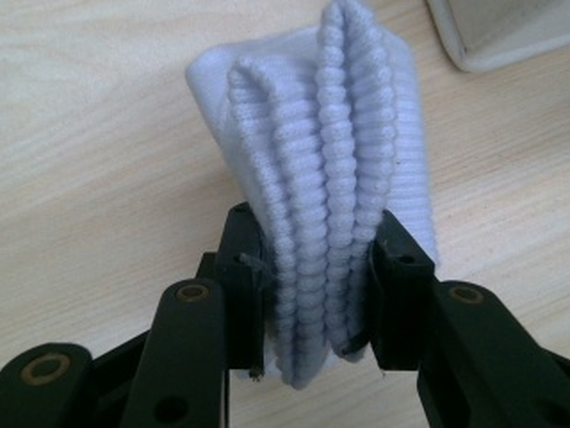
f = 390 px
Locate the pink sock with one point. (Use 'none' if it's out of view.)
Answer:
none
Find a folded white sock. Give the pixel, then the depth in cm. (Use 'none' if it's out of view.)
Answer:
(325,179), 8.6 cm
